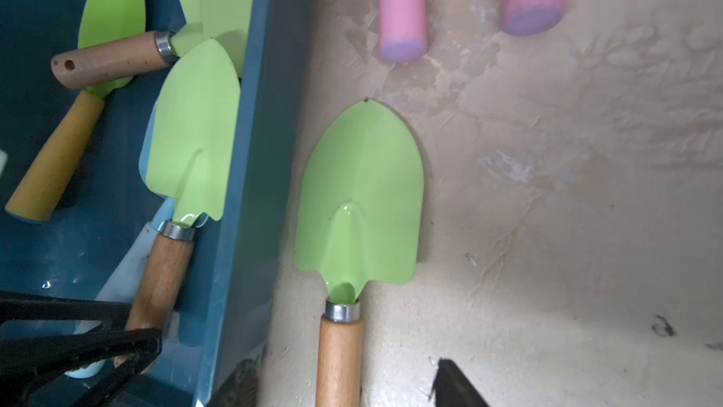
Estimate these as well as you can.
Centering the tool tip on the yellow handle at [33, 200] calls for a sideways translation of 23.7 cm left.
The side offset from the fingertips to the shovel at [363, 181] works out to 0.8 cm right.
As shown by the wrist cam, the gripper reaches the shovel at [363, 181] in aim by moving up.
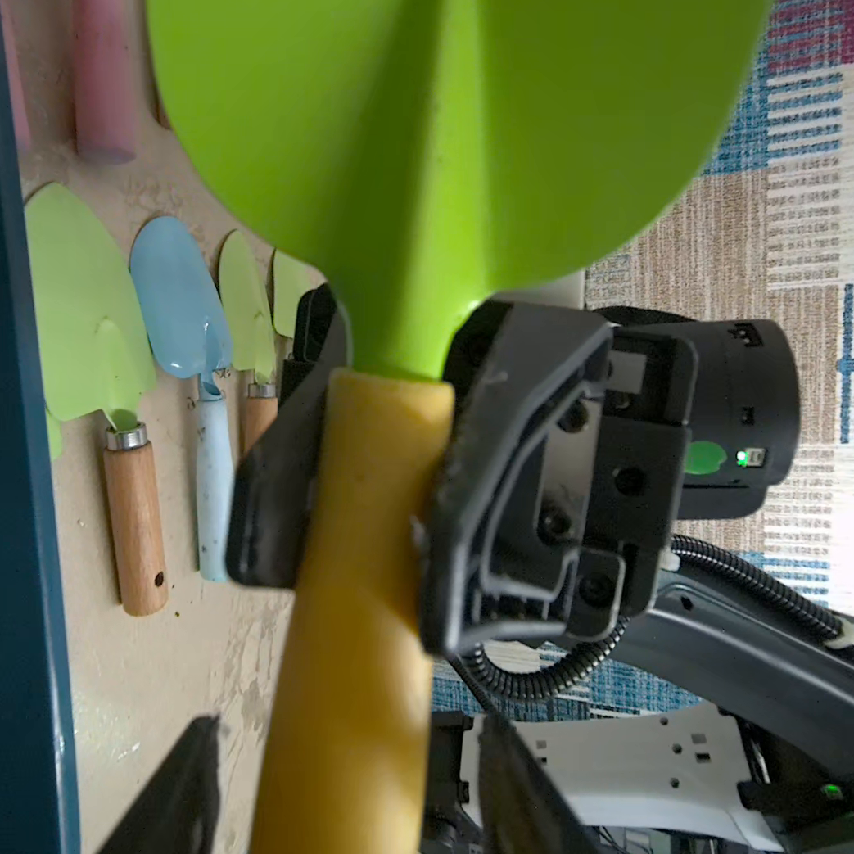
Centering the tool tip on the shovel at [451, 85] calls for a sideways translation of 1.2 cm right.
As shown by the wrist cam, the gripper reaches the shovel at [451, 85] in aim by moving up.
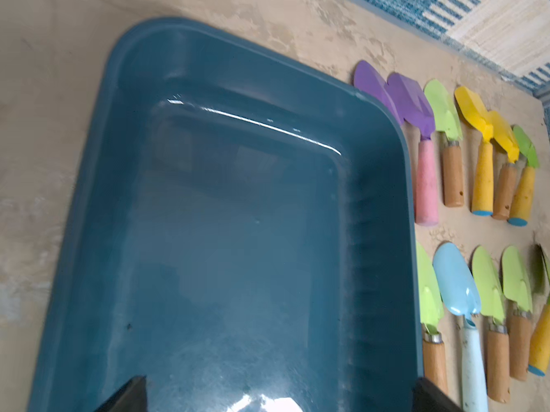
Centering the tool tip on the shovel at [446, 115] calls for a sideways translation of 23.7 cm right.
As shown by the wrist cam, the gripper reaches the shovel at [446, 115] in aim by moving up.
